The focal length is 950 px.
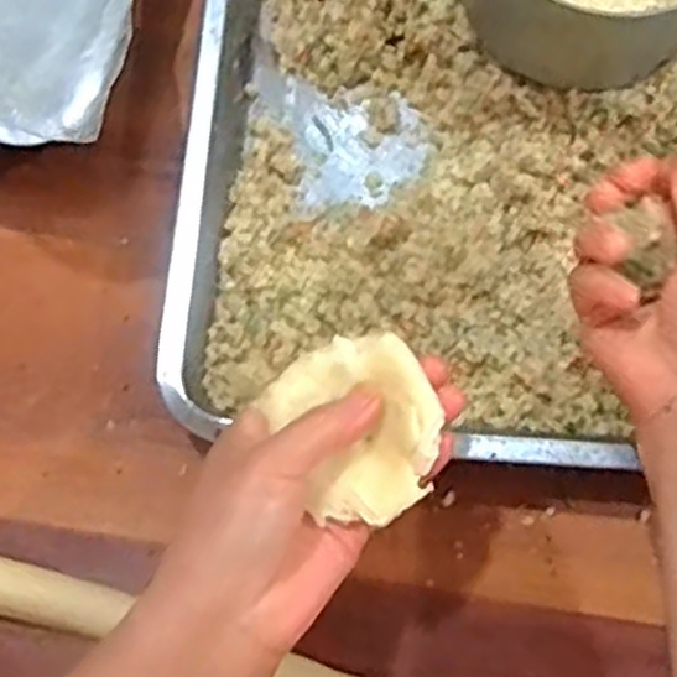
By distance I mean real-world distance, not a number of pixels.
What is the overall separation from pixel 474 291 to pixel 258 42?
20.4 cm

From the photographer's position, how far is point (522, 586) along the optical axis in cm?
49.6

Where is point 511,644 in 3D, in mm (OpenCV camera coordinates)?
(89, 157, 486)

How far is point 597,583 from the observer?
48.9 cm

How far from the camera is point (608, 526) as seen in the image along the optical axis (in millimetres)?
493

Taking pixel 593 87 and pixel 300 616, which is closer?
pixel 300 616

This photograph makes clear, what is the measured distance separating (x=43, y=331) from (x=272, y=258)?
0.147 metres

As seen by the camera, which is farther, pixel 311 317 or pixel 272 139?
pixel 272 139

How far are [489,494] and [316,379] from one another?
5.89 inches

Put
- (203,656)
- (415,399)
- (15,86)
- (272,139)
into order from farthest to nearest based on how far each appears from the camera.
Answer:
(272,139), (15,86), (415,399), (203,656)

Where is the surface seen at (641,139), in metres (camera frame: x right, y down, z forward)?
(0.169, -0.111, 0.527)

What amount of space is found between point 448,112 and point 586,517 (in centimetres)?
24.4

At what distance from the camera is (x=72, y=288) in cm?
56.8

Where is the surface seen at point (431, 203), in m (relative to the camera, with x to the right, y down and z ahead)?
(0.052, -0.075, 0.531)

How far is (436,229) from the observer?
1.702ft

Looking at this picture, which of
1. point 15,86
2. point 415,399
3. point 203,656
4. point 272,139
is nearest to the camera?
point 203,656

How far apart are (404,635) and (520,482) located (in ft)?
0.329

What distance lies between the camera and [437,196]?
1.739 ft

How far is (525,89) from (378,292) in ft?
0.463

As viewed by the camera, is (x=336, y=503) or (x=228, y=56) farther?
(x=228, y=56)

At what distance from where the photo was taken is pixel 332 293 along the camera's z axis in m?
0.507

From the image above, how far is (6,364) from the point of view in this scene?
0.556 meters

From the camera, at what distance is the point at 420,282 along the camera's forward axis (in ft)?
1.647
